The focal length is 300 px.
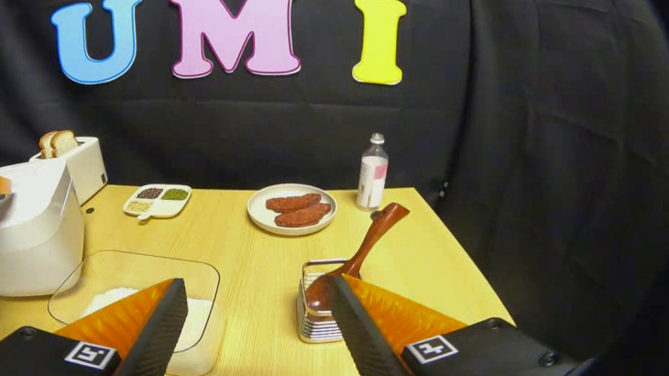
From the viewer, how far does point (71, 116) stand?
0.600 meters

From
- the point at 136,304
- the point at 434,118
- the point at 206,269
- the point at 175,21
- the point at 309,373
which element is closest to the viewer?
the point at 136,304

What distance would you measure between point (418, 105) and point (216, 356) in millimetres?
911

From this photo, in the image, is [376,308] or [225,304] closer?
[376,308]

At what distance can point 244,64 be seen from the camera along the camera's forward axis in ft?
2.300

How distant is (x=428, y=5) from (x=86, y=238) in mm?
1212

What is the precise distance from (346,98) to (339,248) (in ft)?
1.638

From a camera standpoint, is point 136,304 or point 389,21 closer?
point 136,304

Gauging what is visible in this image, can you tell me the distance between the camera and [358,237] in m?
0.605

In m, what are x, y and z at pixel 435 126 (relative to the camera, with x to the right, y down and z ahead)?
(0.359, -0.224, 0.958)

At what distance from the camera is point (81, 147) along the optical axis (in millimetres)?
535

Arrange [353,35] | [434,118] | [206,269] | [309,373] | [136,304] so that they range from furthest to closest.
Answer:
[434,118]
[353,35]
[206,269]
[309,373]
[136,304]

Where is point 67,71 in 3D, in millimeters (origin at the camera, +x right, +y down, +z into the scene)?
(-759, -375, 525)

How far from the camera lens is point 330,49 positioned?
0.747 meters

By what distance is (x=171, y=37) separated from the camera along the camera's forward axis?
0.602 m

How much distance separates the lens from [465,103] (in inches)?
37.44

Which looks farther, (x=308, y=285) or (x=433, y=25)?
(x=433, y=25)

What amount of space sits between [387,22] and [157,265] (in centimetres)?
90.1

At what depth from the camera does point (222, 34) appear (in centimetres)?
64.2

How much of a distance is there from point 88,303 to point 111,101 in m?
0.654

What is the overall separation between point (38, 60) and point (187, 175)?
0.685 m

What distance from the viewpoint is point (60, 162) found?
0.382 meters

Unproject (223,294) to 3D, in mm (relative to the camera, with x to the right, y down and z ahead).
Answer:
(-163, 197, 416)
